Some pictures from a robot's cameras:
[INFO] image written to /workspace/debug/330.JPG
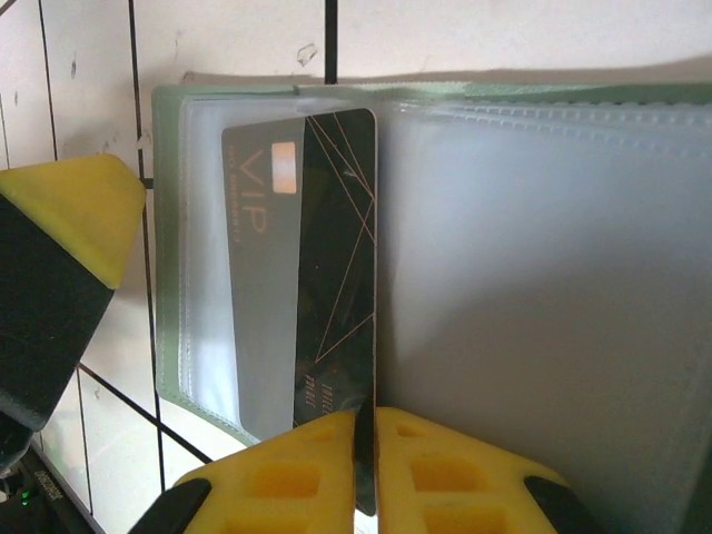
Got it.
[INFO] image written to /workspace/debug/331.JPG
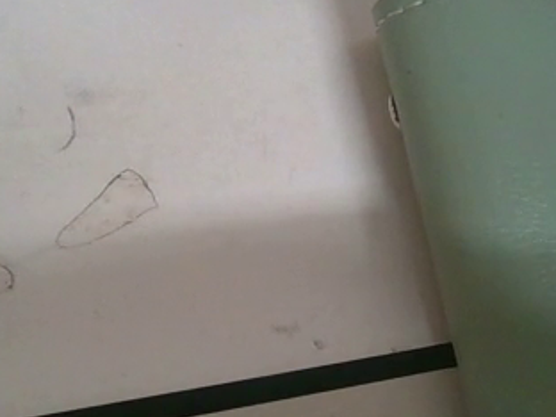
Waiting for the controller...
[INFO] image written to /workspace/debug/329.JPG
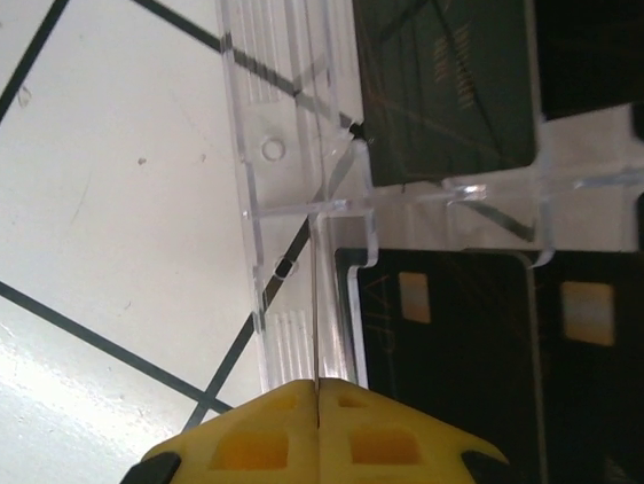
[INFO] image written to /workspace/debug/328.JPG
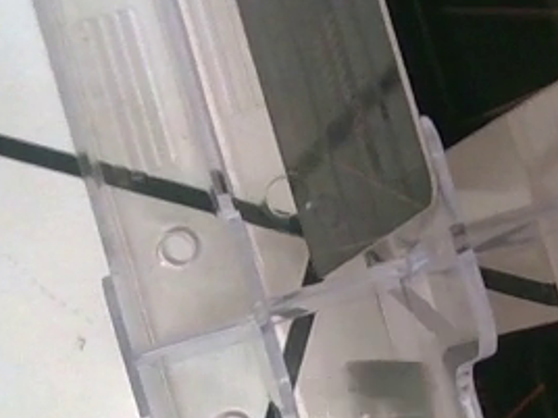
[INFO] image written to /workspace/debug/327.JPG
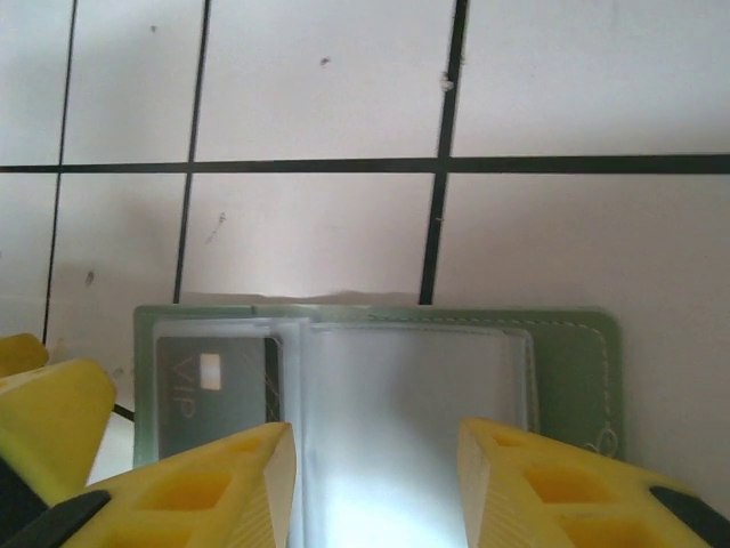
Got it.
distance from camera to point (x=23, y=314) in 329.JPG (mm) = 140
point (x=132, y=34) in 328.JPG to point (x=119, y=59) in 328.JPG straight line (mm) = 5
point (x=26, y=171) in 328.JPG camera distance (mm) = 170
